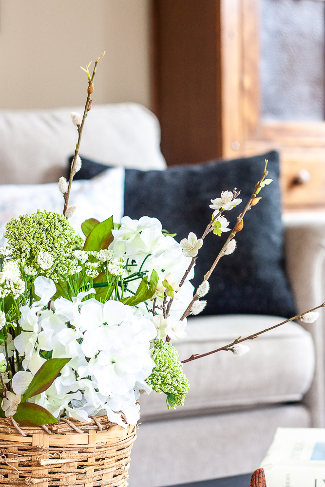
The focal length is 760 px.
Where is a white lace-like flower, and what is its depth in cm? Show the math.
Position in the image: (225, 201)
Opposite edges: (209, 205), (239, 198)
Apparent size = sqrt((239 - 209)^2 + (205 - 198)^2) = 31 px
Actual size ≈ 3.9 cm
Distance = focal length * actual size / apparent size = 760 * 3.9 / 31 = 95.6 cm
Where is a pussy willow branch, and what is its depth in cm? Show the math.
Position in the image: (79, 131)
Opposite edges: (63, 213), (104, 51)
Apparent size = sqrt((104 - 63)^2 + (213 - 51)^2) = 167 px
Actual size ≈ 21.7 cm
Distance = focal length * actual size / apparent size = 760 * 21.7 / 167 = 98.8 cm
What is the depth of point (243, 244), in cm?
227.0
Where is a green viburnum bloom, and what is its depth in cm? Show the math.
Position in the image: (43, 242)
Opposite edges: (12, 218), (73, 268)
Apparent size = sqrt((73 - 12)^2 + (268 - 218)^2) = 79 px
Actual size ≈ 9.6 cm
Distance = focal length * actual size / apparent size = 760 * 9.6 / 79 = 92.4 cm
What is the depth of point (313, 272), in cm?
224.6
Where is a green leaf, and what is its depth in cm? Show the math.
Position in the image: (45, 377)
Opposite edges: (17, 420), (62, 358)
Apparent size = sqrt((62 - 17)^2 + (420 - 358)^2) = 77 px
Actual size ≈ 9.2 cm
Distance = focal length * actual size / apparent size = 760 * 9.2 / 77 = 90.8 cm
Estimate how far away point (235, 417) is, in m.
2.054
